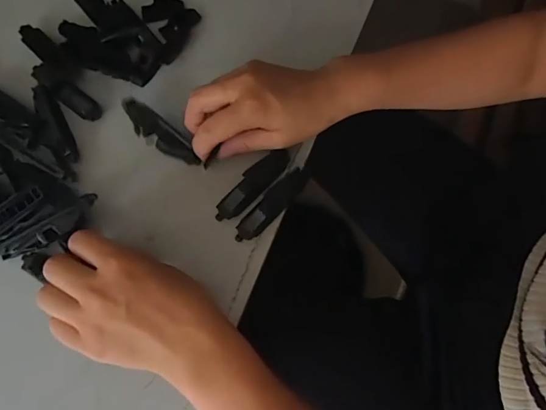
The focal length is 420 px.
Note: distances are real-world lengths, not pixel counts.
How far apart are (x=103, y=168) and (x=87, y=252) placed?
4.47 inches

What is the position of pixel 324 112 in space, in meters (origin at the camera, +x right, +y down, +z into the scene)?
(0.042, -0.075, 0.336)

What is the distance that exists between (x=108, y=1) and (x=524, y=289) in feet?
1.55

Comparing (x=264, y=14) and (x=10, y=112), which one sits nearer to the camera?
(x=10, y=112)

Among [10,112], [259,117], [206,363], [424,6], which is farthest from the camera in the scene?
[424,6]

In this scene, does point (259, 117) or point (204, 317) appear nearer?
point (204, 317)

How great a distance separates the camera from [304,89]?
0.33 meters

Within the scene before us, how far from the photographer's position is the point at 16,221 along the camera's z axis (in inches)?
12.93

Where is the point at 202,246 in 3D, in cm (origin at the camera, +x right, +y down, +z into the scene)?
(-5.9, 3.4, 34.6)

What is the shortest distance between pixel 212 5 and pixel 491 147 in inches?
17.49

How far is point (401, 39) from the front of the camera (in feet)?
3.73

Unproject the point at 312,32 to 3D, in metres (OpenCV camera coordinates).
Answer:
(0.039, -0.171, 0.413)

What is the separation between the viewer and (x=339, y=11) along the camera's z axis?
16.41 inches

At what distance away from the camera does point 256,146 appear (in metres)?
0.35

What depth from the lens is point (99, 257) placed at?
27.2cm

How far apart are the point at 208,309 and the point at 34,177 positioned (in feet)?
0.63

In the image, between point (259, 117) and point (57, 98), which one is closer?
point (259, 117)

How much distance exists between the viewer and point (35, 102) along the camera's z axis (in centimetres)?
37.2

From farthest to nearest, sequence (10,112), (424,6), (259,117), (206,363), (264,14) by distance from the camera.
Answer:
(424,6) > (264,14) > (10,112) > (259,117) > (206,363)

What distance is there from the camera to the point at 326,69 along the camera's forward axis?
347mm

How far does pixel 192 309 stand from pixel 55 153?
188 millimetres

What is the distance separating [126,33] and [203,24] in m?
0.07

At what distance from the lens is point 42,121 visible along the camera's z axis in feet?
1.20
